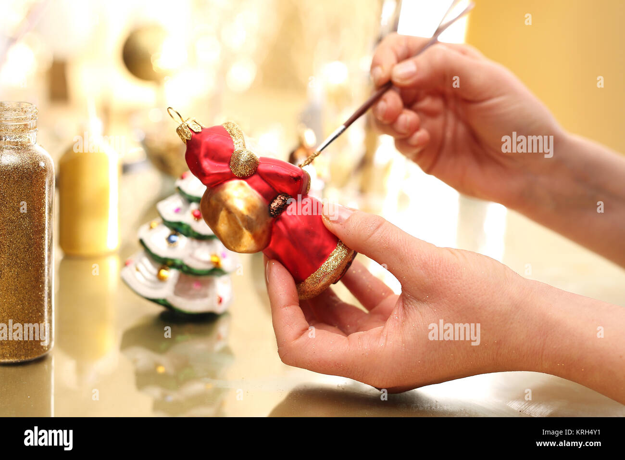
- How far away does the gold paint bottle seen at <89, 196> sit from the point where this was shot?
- roughly 650 mm
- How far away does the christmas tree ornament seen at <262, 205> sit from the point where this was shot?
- roughly 485 mm
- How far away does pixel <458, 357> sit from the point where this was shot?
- roughly 474 mm
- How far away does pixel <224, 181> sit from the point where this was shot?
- roughly 485 mm
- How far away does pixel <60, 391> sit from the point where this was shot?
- roughly 481 mm
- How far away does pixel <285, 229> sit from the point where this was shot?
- roughly 490 mm
